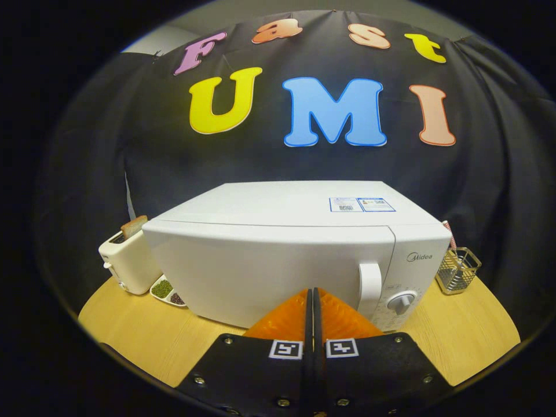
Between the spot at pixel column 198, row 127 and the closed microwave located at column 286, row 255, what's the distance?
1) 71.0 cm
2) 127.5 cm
1) 71.0 cm

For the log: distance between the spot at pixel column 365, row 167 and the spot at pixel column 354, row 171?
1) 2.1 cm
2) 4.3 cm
2) 4.3 cm

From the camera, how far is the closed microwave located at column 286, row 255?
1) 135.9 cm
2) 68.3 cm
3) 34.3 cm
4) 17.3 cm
4) 17.3 cm

